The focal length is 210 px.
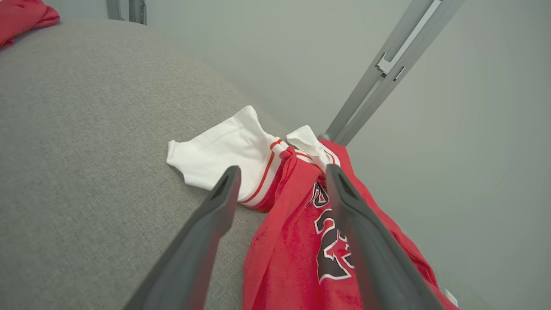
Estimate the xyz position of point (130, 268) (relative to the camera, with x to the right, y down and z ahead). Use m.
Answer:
(-0.113, 0.088, 0.161)

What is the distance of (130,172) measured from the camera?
0.21 metres

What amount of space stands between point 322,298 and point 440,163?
48.4 cm

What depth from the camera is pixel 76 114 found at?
0.771 ft

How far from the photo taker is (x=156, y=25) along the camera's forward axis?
92.3 centimetres

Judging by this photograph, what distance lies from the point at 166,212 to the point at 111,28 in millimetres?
434

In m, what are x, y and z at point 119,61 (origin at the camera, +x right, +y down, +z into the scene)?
(-0.250, -0.150, 0.332)

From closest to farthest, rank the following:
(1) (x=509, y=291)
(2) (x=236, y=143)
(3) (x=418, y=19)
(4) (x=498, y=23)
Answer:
(2) (x=236, y=143) < (4) (x=498, y=23) < (3) (x=418, y=19) < (1) (x=509, y=291)

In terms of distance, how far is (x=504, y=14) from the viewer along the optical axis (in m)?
0.35

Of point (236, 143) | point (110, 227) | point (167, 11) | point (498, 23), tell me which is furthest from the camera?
point (167, 11)

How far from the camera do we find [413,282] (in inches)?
2.14

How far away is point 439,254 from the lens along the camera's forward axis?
579mm

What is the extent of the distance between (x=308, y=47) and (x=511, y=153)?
0.52m

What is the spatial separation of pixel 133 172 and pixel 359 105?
1.752 feet

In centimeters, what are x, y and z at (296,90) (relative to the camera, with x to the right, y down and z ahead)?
(6.5, -20.0, 66.0)

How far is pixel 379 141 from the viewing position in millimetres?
565

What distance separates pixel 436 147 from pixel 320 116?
0.30m

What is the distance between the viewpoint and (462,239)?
1.738ft

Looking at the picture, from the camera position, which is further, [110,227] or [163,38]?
[163,38]

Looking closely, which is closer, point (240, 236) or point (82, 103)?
point (240, 236)

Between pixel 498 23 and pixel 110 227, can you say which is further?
pixel 498 23

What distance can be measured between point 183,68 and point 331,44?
0.38 m

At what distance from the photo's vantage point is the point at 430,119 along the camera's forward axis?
47.7cm
